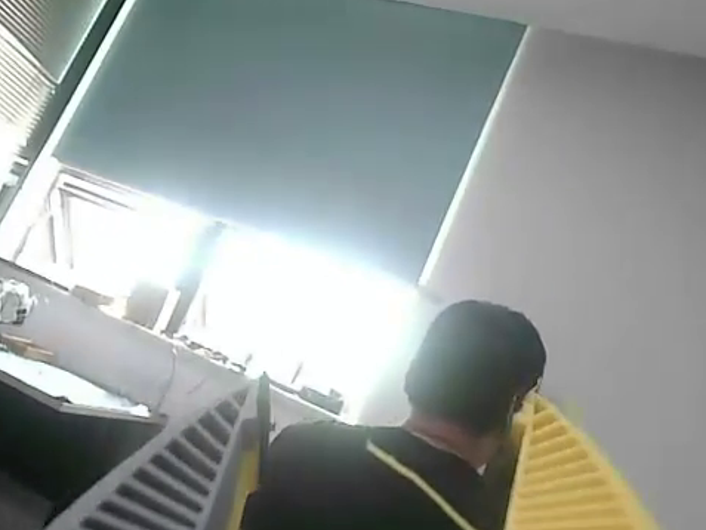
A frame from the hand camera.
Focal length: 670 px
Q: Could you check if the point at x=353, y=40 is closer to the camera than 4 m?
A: Yep
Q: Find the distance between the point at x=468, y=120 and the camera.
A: Measured from the camera, the point at x=468, y=120 is 1.85 m away.
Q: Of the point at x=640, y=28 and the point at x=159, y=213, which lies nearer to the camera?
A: Checking the point at x=640, y=28 against the point at x=159, y=213, the one with less depth is the point at x=640, y=28.
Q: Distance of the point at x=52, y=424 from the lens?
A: Relative to the camera, the point at x=52, y=424 sits at a depth of 2.00 m.
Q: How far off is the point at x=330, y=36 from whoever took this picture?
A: Seen from the camera, the point at x=330, y=36 lies at a depth of 2.04 m.
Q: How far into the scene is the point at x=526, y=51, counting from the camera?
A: Along the camera's viewing axis, the point at x=526, y=51 is 1.85 m out.
